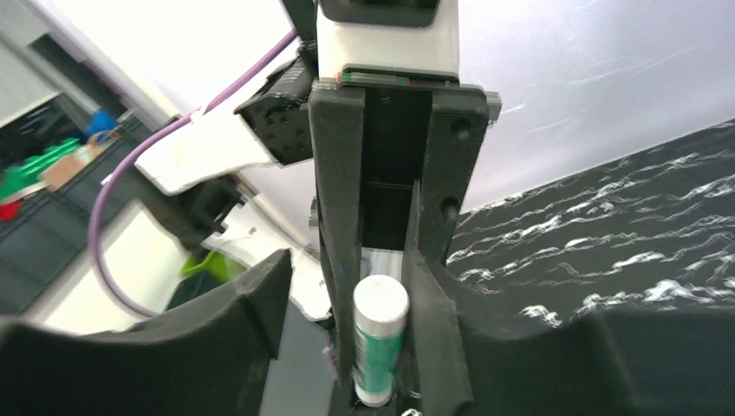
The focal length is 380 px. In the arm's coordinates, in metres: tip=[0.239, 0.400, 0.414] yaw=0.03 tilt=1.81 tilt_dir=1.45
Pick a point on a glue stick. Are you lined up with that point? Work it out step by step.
Glue stick: pixel (381, 296)
Spot straight below the gripper: below the image
Error right in the image ≈ 0.008 m
Error up in the image ≈ -0.019 m (as if seen from straight overhead; perspective puts the point's pixel above the landing spot)
Image right, in the arm's axes = (cos(yaw), sin(yaw)) = (cos(0.03), sin(0.03)) = (1.000, 0.030)
Image up, in the arm's axes = (-sin(yaw), cos(yaw)) = (-0.030, 1.000)
Move = error right × image right + error up × image up = 0.008 × (1.000, 0.030) + (-0.019) × (-0.030, 1.000) = (0.009, -0.019) m
Goal = tip + move = (0.239, 0.400) + (0.009, -0.019) = (0.248, 0.381) m
Distance to move = √(0.009² + (-0.019)²) = 0.021 m
Lined up (within 0.02 m)? 0.021 ≥ 0.02, so no
